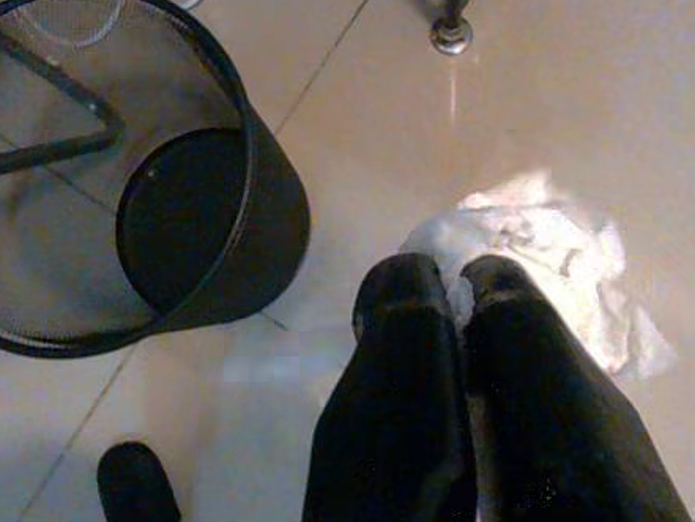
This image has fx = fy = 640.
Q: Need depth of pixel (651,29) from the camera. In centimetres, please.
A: 65.9
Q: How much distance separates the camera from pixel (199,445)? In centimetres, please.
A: 68.3
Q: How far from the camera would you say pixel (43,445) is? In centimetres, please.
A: 70.9
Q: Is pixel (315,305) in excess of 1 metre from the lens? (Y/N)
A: N
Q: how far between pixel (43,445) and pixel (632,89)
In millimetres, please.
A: 743
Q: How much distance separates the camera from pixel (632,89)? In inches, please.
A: 25.8
